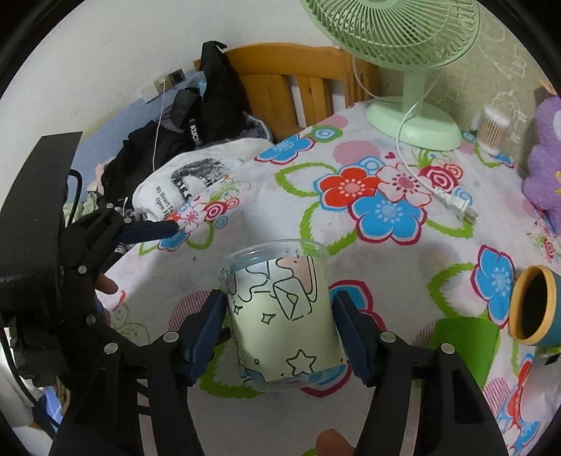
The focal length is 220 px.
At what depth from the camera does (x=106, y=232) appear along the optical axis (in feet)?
0.43

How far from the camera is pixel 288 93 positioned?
0.57 metres

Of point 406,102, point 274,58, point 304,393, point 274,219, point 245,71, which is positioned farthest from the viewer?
point 245,71

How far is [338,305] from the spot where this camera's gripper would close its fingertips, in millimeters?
40

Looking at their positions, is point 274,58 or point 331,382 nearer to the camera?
point 331,382

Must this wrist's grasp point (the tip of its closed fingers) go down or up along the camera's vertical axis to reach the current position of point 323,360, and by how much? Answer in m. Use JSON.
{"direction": "down", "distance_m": 0.021}

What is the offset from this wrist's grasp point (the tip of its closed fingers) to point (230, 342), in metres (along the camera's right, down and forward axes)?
(-0.040, 0.045, 0.026)

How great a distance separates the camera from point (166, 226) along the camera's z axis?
0.17m

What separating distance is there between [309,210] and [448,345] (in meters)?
0.17

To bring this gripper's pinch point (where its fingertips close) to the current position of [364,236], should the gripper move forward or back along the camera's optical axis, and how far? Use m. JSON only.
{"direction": "forward", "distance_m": 0.054}

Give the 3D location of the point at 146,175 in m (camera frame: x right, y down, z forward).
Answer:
(-0.533, -0.258, 0.723)

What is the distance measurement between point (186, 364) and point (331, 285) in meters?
0.13

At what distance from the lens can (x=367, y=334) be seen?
7.8 cm

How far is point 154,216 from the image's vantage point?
1.285 ft

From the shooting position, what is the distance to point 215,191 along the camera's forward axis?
261 mm

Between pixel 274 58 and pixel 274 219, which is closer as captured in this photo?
pixel 274 219

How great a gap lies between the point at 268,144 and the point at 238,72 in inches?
15.95

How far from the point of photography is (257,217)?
221mm

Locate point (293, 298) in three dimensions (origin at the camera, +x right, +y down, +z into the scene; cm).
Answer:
(0.7, 2.8, 9.8)

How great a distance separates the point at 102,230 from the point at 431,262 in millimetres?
279

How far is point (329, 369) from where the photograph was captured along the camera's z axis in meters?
0.09

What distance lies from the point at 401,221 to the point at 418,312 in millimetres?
89

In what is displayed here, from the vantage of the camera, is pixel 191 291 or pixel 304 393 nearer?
pixel 304 393

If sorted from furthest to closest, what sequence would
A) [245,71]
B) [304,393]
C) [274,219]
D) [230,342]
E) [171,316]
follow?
[245,71]
[274,219]
[171,316]
[230,342]
[304,393]

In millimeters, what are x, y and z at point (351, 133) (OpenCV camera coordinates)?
(107, -156, 279)

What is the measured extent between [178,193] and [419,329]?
1.471ft

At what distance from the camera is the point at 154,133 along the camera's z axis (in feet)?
2.49
